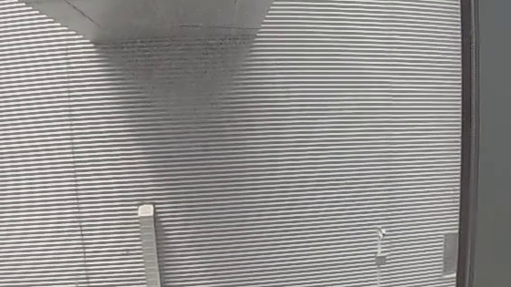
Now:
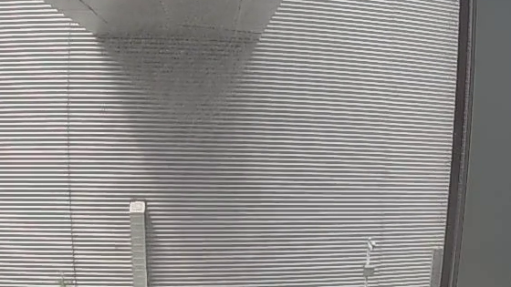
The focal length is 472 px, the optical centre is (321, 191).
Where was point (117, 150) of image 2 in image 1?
[122, 155]
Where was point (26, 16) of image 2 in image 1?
[23, 28]
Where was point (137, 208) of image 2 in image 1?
[146, 211]
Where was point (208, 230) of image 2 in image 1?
[218, 229]
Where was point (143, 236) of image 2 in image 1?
[154, 239]
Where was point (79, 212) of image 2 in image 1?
[88, 219]
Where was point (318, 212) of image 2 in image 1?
[327, 204]
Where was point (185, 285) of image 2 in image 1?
[199, 285]
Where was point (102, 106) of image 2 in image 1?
[104, 111]
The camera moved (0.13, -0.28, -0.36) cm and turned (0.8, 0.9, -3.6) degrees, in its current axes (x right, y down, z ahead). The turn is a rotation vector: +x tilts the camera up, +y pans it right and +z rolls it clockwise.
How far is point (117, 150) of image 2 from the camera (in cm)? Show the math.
Same point in image 1: (122, 155)
Lens distortion: too large to triangulate
Depth ≈ 58.2 cm
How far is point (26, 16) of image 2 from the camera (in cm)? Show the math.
Same point in image 1: (23, 28)
Lens distortion: too large to triangulate
Depth ≈ 53.7 cm
